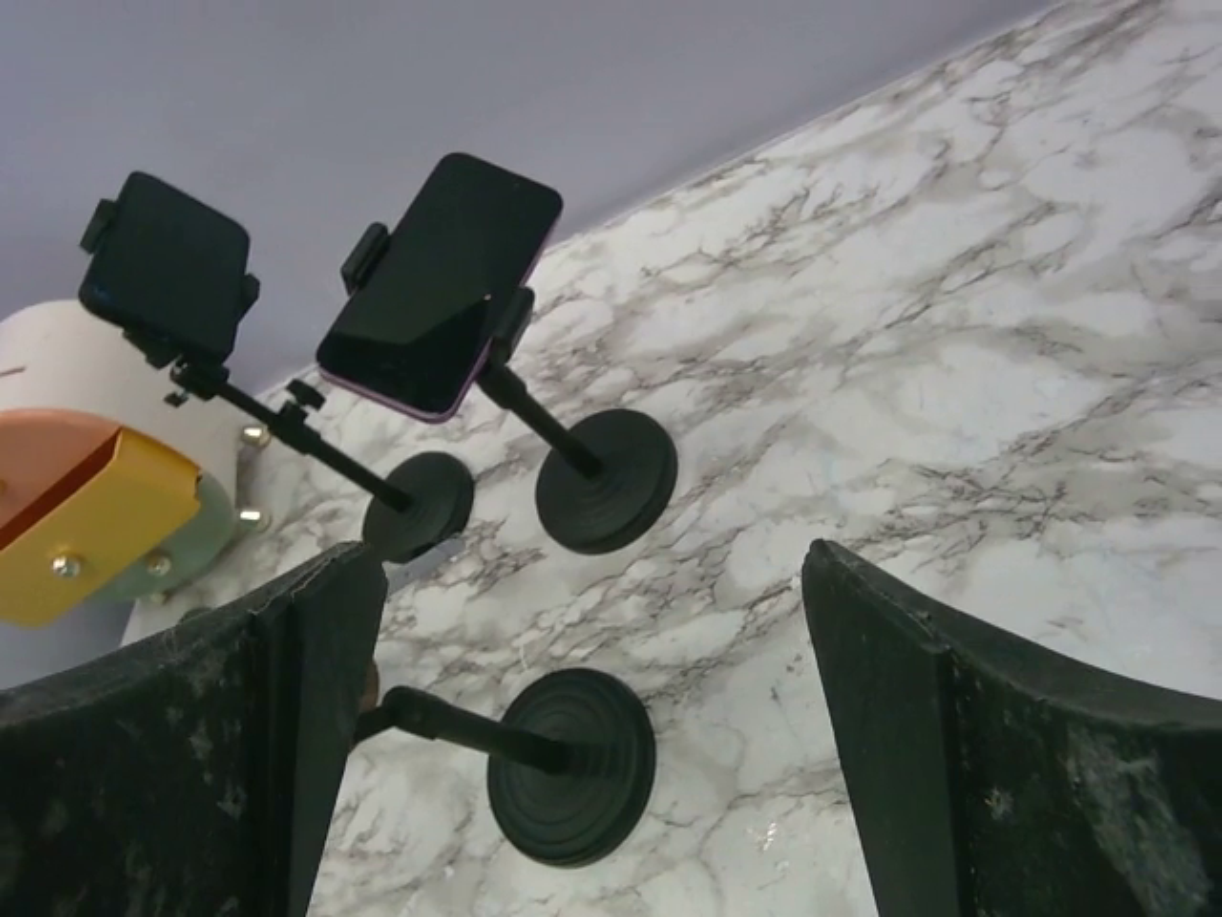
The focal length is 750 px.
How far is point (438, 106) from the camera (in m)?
0.62
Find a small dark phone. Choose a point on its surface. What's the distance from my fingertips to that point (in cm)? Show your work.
Where the fingertips would meet: at (587, 562), depth ≈ 14.9 cm
Small dark phone: at (409, 342), depth ≈ 35.1 cm
Forward = object depth - fingertip depth = 35.1 - 14.9 = 20.2 cm
Right of the fingertips ≈ -9.1 cm
Down from the fingertips ≈ -7.6 cm
Total distance = sqrt(forward^2 + right^2 + down^2) = sqrt(20.2^2 + (-9.1)^2 + (-7.6)^2) = 23.4 cm
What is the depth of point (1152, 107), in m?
0.47
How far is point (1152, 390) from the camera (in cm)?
38.5
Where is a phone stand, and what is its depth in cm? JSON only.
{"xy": [569, 753], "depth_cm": 43.8}
